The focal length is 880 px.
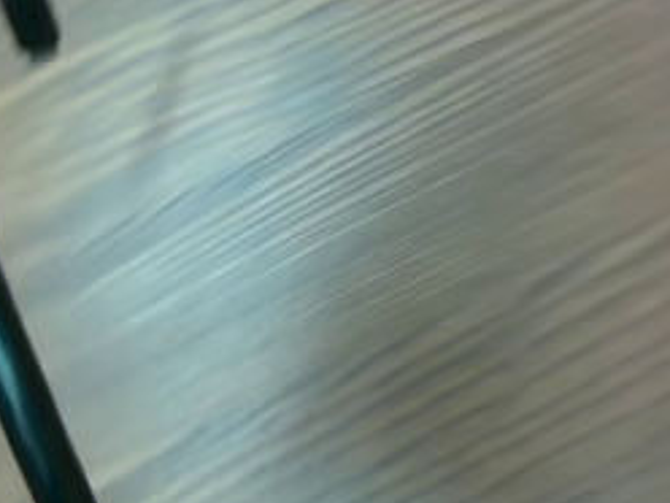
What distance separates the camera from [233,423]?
36.1 cm

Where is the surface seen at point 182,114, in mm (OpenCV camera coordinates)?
(-63, -56, 360)

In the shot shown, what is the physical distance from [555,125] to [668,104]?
0.04m

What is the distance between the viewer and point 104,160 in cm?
35.7

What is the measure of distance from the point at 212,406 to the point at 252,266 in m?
0.06

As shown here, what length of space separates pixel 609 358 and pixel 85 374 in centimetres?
21.0

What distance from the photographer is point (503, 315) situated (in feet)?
1.21

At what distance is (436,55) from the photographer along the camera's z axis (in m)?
0.37

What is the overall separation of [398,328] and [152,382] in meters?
0.10

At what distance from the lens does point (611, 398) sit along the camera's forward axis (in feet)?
1.22

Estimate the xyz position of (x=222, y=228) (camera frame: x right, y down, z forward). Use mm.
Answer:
(-47, -9, 361)

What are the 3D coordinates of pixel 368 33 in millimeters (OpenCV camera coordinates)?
(12, -87, 365)

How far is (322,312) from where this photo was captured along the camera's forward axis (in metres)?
0.36

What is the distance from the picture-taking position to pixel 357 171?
364 millimetres

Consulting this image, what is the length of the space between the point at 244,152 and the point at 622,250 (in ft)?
0.50

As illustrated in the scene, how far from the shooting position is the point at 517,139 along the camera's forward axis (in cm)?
36.8

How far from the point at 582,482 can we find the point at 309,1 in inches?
8.67

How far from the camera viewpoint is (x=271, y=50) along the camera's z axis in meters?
0.36
